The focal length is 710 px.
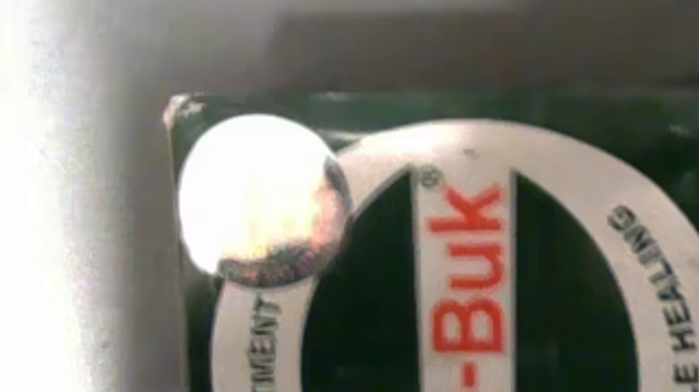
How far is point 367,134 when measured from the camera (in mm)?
75

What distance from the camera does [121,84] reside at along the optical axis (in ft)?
0.322

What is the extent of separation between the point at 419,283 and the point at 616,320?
0.069 ft

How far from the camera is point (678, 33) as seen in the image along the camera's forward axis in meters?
0.087

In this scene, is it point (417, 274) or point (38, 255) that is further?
point (38, 255)

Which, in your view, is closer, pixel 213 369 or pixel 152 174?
pixel 213 369

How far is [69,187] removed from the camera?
10.2cm

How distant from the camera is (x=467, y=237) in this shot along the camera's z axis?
0.073 m

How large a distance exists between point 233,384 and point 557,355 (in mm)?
35

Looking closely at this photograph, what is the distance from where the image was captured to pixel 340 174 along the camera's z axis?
7.5cm

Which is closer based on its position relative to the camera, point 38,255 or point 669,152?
point 669,152

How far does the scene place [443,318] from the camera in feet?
0.244

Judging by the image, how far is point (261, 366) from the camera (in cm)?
7.7

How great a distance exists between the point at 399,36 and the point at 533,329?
0.041 meters

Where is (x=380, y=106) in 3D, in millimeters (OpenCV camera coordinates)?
(3, -9, 74)

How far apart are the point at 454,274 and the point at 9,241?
6.7 cm

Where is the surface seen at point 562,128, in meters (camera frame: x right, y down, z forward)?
(0.022, -0.007, 0.072)

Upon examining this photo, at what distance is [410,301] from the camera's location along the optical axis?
0.245 ft

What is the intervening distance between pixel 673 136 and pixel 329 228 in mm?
37

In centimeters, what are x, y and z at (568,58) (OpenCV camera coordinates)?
(2.8, -1.7, 8.8)
